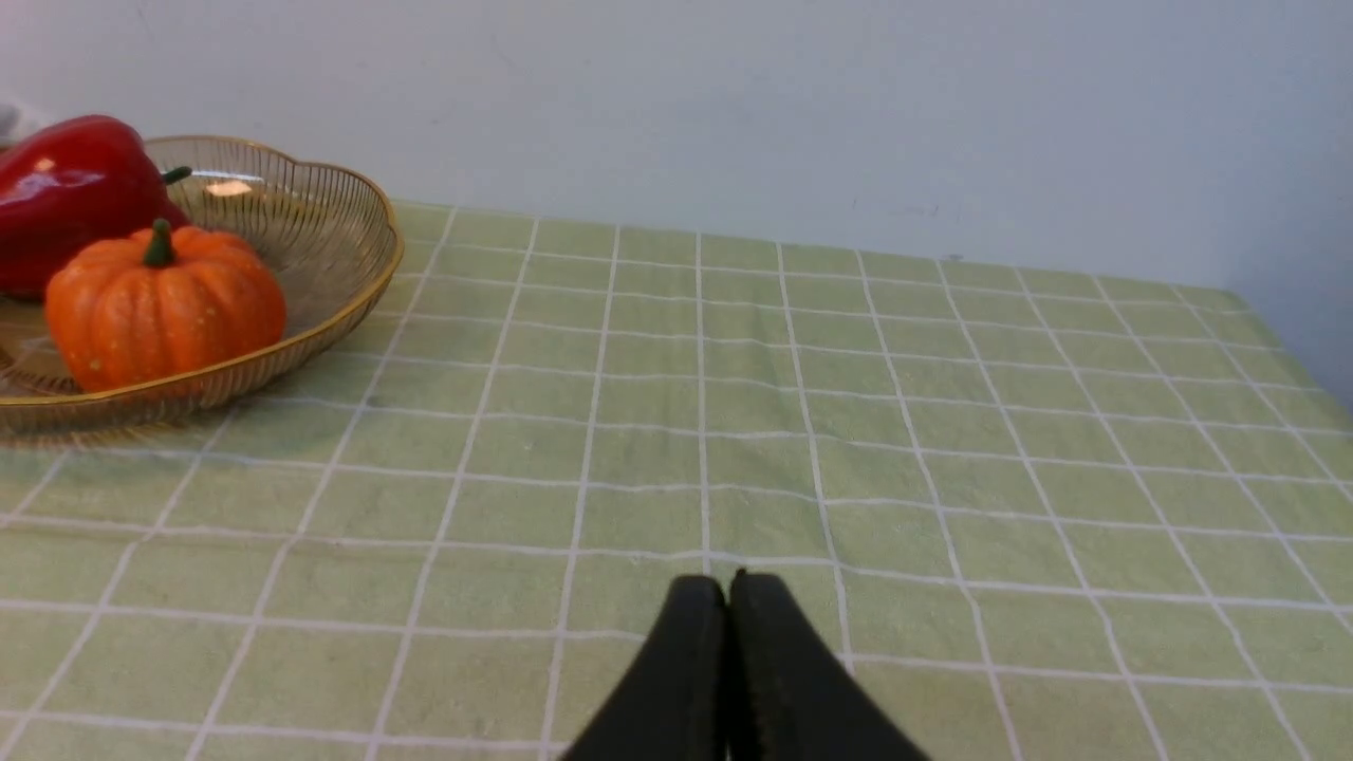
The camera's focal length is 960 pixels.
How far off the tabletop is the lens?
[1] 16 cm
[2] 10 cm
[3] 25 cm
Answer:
3
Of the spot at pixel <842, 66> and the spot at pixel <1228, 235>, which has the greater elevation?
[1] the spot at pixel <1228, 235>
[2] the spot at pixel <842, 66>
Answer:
2
